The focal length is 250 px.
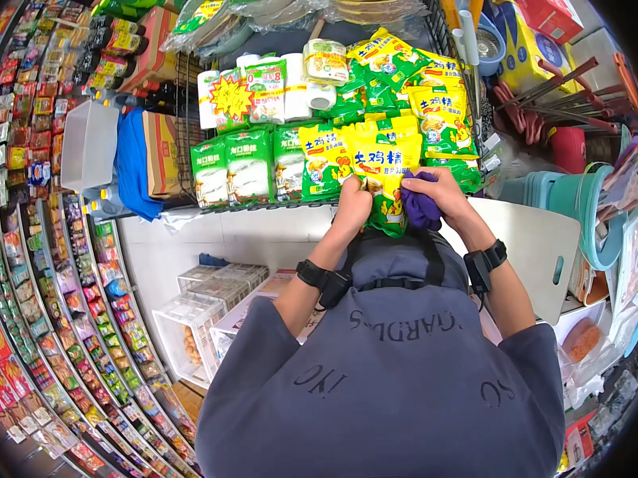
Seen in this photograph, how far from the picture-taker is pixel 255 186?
24.48 inches

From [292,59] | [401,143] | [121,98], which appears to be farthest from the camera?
[121,98]

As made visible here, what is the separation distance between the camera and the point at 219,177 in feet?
2.106

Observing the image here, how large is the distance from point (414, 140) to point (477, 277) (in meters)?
0.255

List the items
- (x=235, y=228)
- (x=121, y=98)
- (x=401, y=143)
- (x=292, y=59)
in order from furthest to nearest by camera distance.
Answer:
(x=235, y=228) → (x=121, y=98) → (x=292, y=59) → (x=401, y=143)

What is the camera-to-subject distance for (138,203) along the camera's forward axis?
0.620 m

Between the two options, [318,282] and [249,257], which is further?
[249,257]

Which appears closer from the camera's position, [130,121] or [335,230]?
[335,230]

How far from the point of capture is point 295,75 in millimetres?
542

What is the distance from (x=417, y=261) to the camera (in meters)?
0.394

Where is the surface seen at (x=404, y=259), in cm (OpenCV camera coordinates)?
(14.7, 3.4, 40.0)

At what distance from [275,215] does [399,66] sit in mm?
1059

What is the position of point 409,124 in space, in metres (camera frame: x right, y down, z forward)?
(0.217, -0.266, 0.500)

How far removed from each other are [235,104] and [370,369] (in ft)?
2.232

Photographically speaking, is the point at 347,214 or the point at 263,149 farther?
the point at 263,149

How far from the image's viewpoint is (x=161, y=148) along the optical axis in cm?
60.0

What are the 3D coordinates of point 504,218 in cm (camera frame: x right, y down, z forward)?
(68.1, -7.3, 70.2)

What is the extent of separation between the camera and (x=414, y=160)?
0.396 meters

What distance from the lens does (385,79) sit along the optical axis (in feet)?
1.528

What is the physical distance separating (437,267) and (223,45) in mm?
848

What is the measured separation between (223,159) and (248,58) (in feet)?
1.018

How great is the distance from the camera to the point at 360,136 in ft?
1.325

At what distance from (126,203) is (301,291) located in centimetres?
68.1
